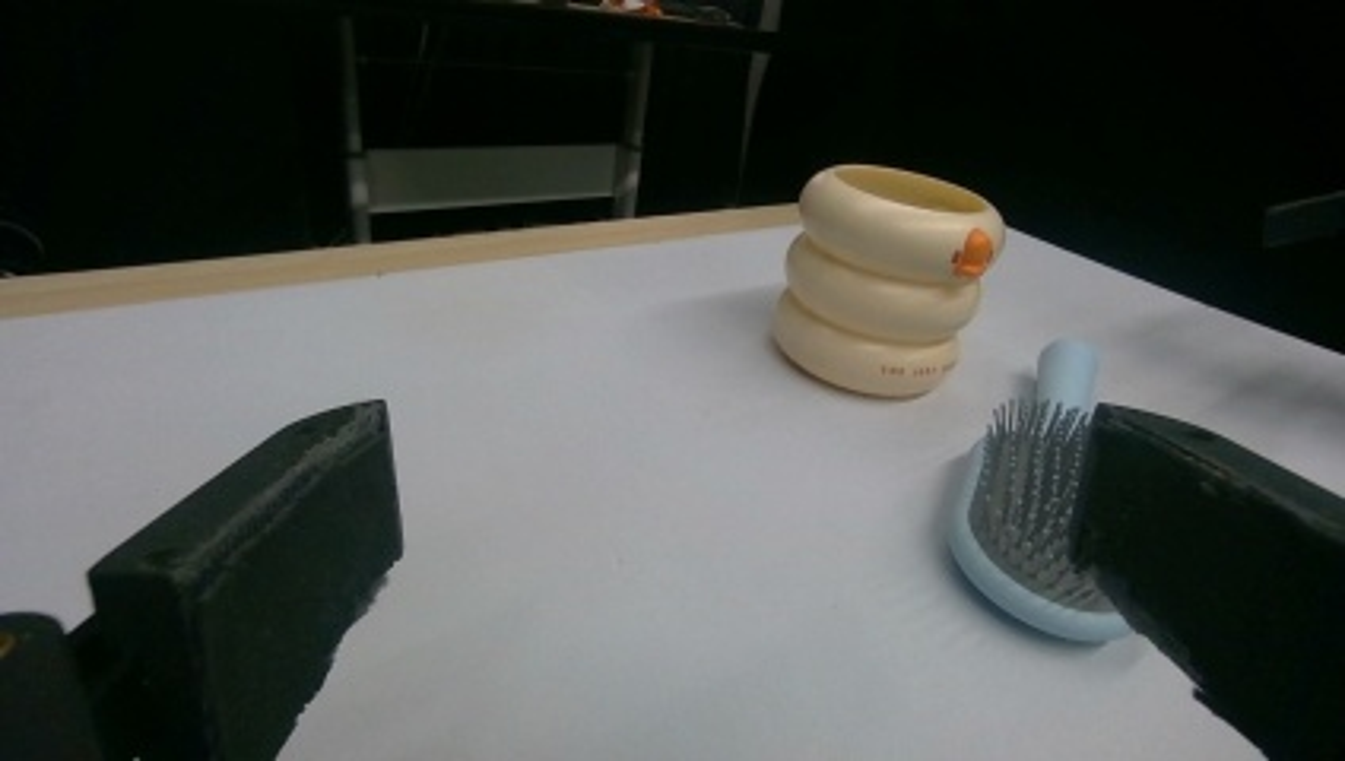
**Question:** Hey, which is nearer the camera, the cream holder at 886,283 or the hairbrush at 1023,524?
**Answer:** The hairbrush, it seems.

